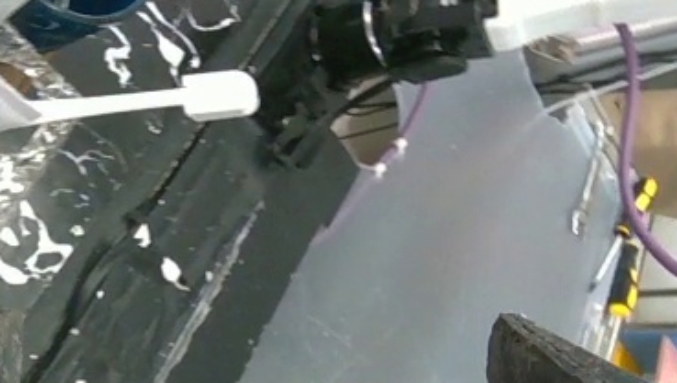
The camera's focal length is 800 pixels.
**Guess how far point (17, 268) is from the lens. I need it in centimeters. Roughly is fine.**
Depth: 41 cm.

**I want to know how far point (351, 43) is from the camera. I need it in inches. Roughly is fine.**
Point (351, 43) sits about 22 in away.

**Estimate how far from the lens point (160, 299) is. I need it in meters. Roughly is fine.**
I'd estimate 0.48 m.

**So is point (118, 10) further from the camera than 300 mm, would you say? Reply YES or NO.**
YES

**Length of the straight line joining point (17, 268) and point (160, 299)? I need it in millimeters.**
It's about 97 mm.

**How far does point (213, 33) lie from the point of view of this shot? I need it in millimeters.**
About 533 mm.

